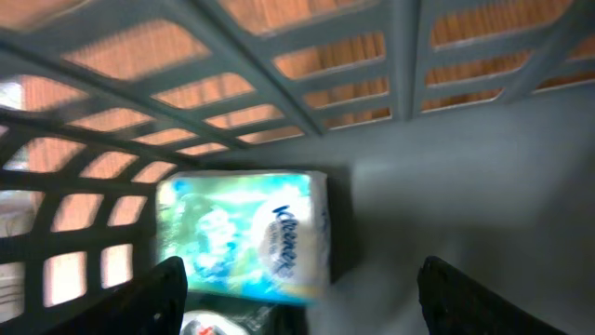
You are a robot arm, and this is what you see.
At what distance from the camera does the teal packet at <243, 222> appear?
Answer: 12.5 centimetres.
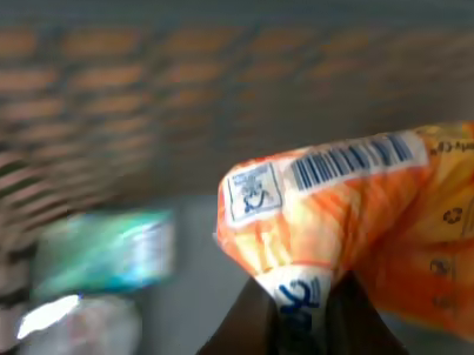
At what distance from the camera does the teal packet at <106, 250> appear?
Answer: 30.5 centimetres.
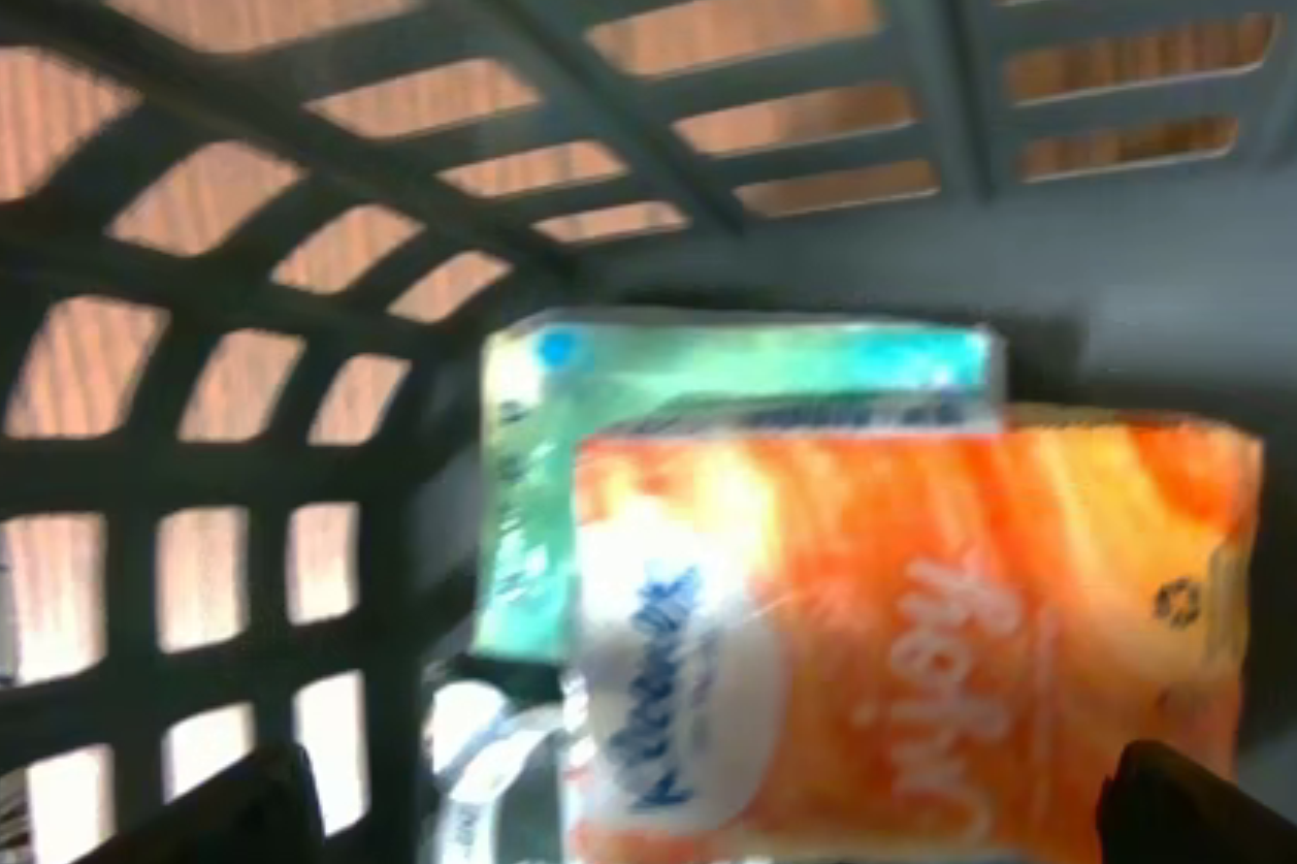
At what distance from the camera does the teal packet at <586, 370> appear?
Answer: 14.5 centimetres.
